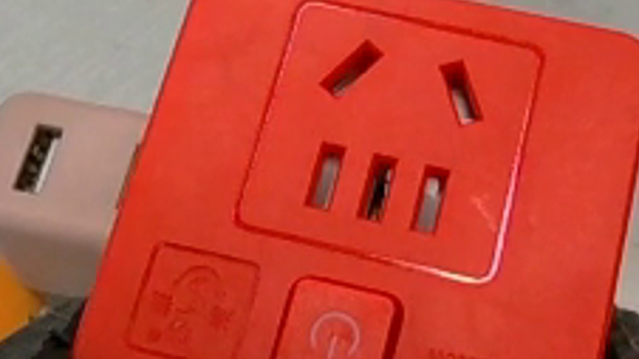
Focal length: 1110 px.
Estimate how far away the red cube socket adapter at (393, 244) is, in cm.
12.8
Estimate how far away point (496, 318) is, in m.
0.125
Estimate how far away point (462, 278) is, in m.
0.126
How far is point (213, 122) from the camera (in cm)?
13.3
